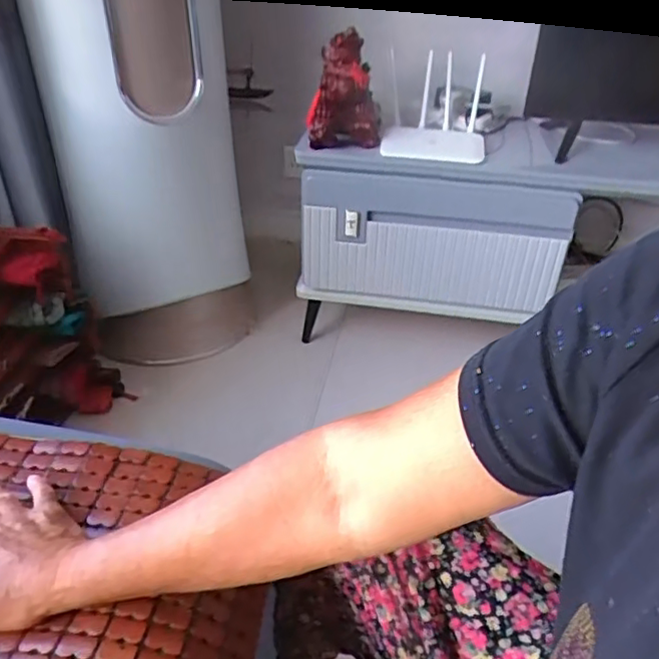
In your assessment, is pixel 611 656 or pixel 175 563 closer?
pixel 611 656

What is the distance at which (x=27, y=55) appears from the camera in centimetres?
175.3

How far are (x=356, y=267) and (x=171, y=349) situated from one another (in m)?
0.463

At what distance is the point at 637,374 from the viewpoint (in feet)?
0.888

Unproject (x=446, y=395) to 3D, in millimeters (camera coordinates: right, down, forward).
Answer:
(67, 37, 346)

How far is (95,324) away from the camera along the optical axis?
49.46 inches

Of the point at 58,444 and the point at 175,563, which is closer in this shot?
the point at 175,563

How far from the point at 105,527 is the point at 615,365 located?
423 millimetres

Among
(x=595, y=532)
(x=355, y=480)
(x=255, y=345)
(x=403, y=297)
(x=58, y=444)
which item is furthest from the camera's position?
(x=255, y=345)

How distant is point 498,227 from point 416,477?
3.126 ft

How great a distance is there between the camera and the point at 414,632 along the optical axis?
0.472 meters

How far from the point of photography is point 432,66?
1131mm

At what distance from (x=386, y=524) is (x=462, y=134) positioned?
1038 mm

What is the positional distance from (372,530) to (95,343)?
1.054 metres

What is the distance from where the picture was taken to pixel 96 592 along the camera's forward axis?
0.422 m

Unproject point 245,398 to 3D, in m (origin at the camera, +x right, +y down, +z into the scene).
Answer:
(-0.204, 0.167, 1.478)

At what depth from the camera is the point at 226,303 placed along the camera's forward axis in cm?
144.0

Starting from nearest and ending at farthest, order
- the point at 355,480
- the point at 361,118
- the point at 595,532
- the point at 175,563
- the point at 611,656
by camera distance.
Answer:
the point at 611,656 → the point at 595,532 → the point at 355,480 → the point at 175,563 → the point at 361,118

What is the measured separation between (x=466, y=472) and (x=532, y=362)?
0.228 ft

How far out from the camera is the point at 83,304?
1.209 metres

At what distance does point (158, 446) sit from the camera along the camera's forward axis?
1.417 metres

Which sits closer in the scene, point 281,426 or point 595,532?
point 595,532

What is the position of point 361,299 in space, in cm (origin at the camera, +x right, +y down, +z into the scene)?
(7.1, -6.7, 136.7)
